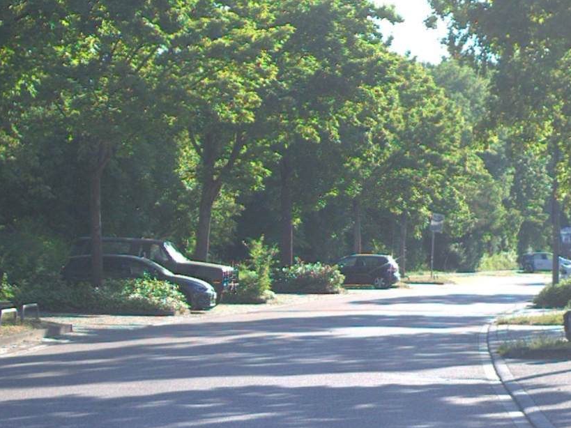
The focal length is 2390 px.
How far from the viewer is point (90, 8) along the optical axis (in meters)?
43.0

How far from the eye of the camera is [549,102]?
4830cm

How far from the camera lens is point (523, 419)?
75.7 ft

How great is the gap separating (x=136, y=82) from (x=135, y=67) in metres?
0.38

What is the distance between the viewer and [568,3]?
35044mm

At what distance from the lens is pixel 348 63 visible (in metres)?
73.7

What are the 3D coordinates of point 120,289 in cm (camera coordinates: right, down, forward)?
(-416, 191, 6046)

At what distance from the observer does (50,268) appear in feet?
239

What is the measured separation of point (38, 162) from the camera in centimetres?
7654

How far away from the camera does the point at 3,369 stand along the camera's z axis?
31.9 meters

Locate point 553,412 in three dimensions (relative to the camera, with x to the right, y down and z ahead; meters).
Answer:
(2.69, 1.98, 23.92)

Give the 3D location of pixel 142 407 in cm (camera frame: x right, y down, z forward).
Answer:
(-145, 195, 2426)

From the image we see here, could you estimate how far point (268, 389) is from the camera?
88.3 feet
